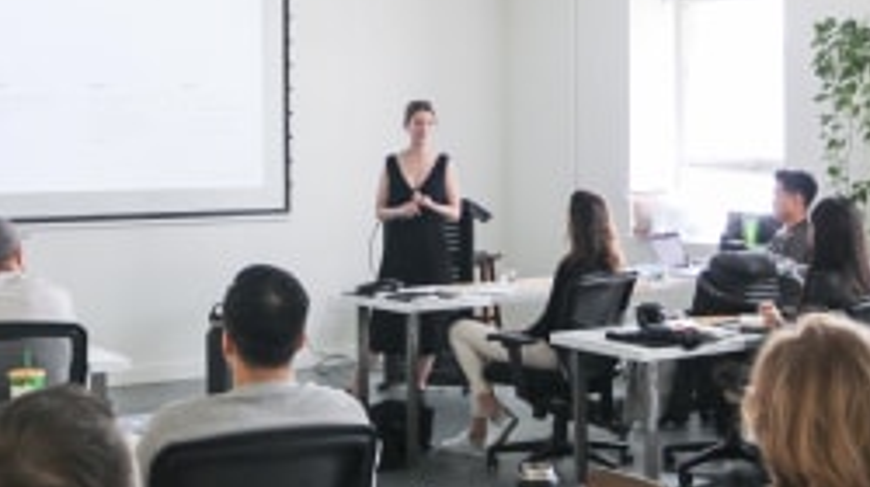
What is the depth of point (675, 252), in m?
8.812
